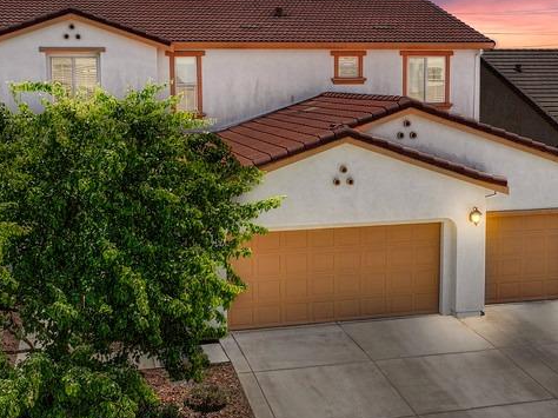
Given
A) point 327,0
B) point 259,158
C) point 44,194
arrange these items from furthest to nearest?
point 327,0, point 259,158, point 44,194

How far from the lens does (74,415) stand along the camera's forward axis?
8921 millimetres

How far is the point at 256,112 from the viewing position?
22.0 m

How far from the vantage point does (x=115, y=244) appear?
910cm

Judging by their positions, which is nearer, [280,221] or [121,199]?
[121,199]

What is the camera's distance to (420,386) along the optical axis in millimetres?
13101

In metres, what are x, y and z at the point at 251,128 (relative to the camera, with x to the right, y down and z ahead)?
(-0.70, -2.04, 19.90)

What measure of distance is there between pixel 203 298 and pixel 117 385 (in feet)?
4.47

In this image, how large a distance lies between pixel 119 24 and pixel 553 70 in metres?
15.8

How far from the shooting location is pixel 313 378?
1344 cm

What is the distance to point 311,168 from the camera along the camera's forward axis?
49.7 ft

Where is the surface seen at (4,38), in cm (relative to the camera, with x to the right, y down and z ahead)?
(-681, -424, 1953)

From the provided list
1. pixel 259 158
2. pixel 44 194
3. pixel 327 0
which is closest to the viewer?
pixel 44 194

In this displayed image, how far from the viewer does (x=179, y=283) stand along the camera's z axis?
30.2ft

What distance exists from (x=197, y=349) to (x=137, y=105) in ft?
10.3

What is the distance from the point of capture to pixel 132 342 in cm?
962

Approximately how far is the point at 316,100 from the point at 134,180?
1277cm

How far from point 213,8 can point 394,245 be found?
10936 mm

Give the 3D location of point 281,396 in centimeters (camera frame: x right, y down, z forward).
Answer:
(5, 301, 1275)

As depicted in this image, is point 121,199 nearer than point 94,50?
Yes

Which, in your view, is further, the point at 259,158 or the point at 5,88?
the point at 5,88

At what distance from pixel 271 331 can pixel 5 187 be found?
7.95 metres

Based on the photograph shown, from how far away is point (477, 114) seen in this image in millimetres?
23678
